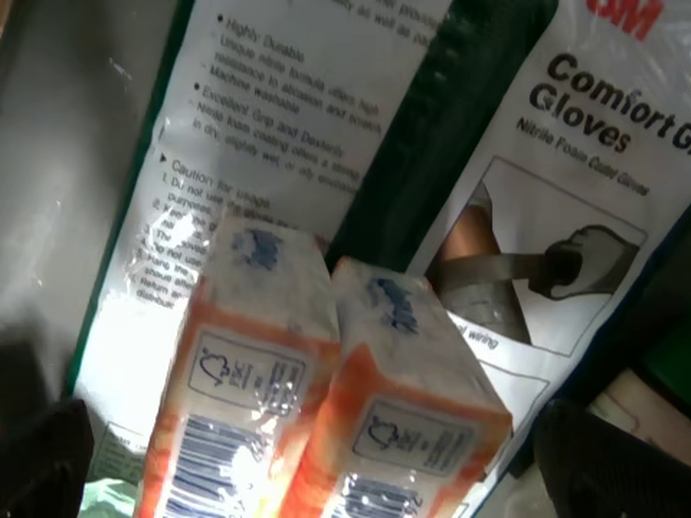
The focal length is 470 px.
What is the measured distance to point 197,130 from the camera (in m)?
0.105

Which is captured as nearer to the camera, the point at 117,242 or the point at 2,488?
the point at 2,488

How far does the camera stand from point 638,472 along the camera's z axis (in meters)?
0.069

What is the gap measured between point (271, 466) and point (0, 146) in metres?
0.093

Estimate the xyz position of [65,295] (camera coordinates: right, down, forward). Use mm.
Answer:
(-77, 10, 123)

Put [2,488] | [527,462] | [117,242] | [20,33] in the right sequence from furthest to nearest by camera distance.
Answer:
[527,462], [117,242], [20,33], [2,488]

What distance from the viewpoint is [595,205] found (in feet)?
0.380

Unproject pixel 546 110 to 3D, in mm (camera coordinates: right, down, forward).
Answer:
(44, -33, 107)

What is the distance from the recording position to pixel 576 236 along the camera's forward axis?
0.118 meters

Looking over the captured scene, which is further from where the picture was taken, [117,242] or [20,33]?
[117,242]

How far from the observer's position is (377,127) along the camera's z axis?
107 millimetres

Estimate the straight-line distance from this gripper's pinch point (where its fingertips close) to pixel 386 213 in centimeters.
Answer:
5.2

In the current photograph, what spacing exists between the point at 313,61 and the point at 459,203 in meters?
0.047

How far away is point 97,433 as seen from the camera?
0.132 m

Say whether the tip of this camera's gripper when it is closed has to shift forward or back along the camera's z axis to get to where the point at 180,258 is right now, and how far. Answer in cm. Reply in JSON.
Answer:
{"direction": "forward", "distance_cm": 2.1}

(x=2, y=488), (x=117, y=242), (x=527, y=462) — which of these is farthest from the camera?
(x=527, y=462)

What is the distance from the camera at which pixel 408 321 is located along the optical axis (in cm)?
8.8

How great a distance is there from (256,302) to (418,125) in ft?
0.197

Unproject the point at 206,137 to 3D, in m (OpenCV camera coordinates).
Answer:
(-0.032, -0.028, 0.106)

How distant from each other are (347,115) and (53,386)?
11.6cm

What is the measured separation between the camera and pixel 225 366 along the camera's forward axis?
0.067 m

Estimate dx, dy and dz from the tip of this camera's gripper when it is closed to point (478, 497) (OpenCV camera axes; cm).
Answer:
(4.9, 4.0, 5.3)

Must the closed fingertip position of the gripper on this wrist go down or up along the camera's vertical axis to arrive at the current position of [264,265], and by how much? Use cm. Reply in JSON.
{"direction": "up", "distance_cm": 3.3}

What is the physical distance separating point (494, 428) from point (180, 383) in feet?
0.157

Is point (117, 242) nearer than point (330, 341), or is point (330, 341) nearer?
point (330, 341)

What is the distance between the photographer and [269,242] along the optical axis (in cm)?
9.7

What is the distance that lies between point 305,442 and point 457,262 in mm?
61
